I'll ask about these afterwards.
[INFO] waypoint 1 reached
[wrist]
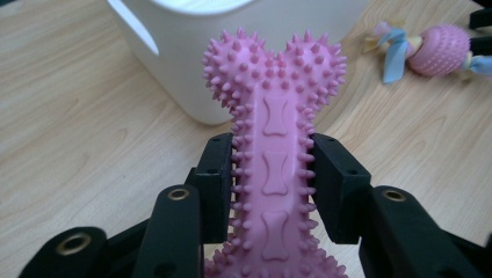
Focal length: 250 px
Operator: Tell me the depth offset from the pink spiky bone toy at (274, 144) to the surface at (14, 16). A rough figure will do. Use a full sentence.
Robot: The surface at (14, 16) is farther from the camera than the pink spiky bone toy at (274, 144) by 21cm.
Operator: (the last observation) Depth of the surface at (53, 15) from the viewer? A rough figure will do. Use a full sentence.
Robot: The camera's distance to the surface at (53, 15) comes out to 31cm.
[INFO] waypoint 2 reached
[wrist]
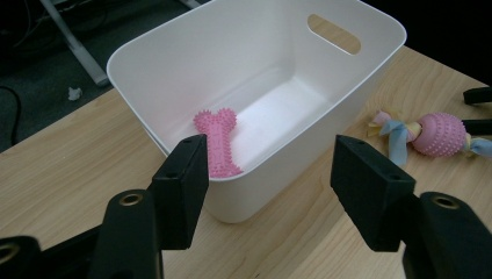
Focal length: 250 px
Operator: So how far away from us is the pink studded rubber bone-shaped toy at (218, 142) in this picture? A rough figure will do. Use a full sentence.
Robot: The scene depth at the pink studded rubber bone-shaped toy at (218, 142) is 31cm.
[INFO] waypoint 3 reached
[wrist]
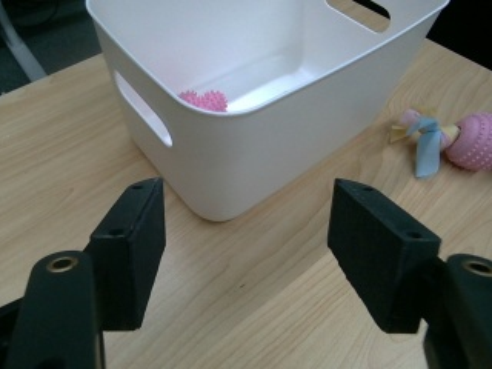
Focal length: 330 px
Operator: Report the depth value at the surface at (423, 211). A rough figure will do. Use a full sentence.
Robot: The surface at (423, 211) appears at a camera distance of 34cm.
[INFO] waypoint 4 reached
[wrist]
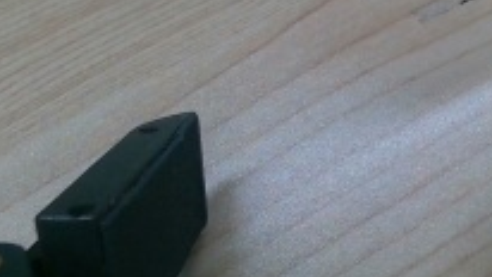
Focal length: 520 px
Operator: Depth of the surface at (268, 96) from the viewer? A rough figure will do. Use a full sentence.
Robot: The distance from the camera to the surface at (268, 96) is 12cm.
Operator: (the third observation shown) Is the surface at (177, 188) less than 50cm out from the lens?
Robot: yes
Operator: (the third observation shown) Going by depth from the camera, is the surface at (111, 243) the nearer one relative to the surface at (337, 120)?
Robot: yes
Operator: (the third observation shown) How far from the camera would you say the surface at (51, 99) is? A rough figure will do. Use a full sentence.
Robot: The estimated depth of the surface at (51, 99) from the camera is 37cm.
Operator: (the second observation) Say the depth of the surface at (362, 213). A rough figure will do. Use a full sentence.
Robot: The surface at (362, 213) sits 8cm from the camera.
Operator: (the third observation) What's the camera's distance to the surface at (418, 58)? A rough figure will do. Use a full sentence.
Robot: The surface at (418, 58) lies at roughly 48cm from the camera.
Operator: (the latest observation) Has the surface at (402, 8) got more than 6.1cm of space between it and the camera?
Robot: yes
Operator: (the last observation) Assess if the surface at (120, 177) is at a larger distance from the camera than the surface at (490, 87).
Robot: no
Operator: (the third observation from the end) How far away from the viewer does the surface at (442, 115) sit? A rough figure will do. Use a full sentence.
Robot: From where the picture was taken, the surface at (442, 115) is about 31cm away.
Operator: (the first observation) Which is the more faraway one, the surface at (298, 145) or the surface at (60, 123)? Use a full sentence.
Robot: Of the surface at (298, 145) and the surface at (60, 123), the more distant from the viewpoint is the surface at (60, 123).
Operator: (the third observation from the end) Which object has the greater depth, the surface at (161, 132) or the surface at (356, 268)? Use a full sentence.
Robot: Of the surface at (161, 132) and the surface at (356, 268), the one farther from the camera is the surface at (161, 132).
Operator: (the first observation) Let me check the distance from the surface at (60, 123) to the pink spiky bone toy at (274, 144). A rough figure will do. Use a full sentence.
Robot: Going straight from the surface at (60, 123) to the pink spiky bone toy at (274, 144) covers 26cm.
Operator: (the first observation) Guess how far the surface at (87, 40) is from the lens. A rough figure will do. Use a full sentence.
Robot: The surface at (87, 40) lies at roughly 29cm from the camera.
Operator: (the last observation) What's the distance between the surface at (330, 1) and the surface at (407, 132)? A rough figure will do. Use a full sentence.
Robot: The actual distance between the surface at (330, 1) and the surface at (407, 132) is close to 4cm.
